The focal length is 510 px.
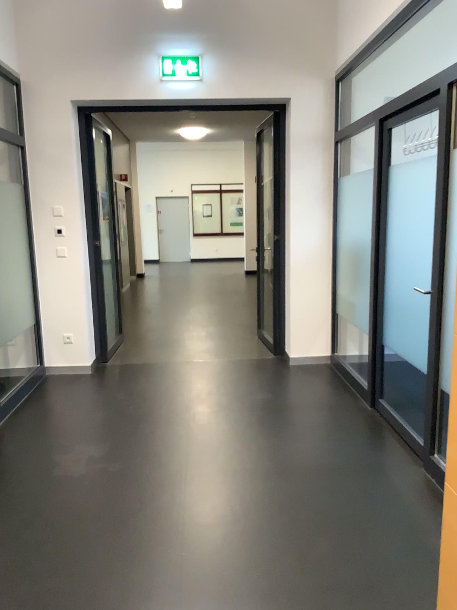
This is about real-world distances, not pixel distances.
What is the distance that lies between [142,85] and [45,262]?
1780 millimetres

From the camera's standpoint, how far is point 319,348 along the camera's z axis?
4934 mm

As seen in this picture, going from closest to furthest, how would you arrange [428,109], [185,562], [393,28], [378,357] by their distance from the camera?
1. [185,562]
2. [428,109]
3. [393,28]
4. [378,357]

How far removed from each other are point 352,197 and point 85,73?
256 centimetres

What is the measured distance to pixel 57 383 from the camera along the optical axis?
449 centimetres

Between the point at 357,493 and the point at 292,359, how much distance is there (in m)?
2.32

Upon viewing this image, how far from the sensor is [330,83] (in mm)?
4562

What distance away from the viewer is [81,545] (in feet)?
7.52

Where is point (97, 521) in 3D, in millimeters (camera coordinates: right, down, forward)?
(-636, 1054, 2463)

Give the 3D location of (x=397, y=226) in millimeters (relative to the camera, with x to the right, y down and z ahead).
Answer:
(1153, -527, 3504)

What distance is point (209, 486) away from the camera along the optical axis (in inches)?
109

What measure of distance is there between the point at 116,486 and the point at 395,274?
7.49ft

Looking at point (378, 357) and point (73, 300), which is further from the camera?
point (73, 300)

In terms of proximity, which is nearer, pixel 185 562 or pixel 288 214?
pixel 185 562

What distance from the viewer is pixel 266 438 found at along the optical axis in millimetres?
3334

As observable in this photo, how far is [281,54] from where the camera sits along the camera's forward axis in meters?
4.37

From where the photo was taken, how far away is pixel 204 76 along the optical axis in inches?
175

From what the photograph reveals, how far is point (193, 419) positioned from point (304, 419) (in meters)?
0.80

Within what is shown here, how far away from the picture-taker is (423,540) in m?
2.29

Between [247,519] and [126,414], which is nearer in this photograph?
[247,519]

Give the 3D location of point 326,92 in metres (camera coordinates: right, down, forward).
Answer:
(0.87, -1.88, 4.57)

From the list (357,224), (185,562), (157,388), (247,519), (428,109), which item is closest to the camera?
(185,562)

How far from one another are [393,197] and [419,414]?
1471 millimetres
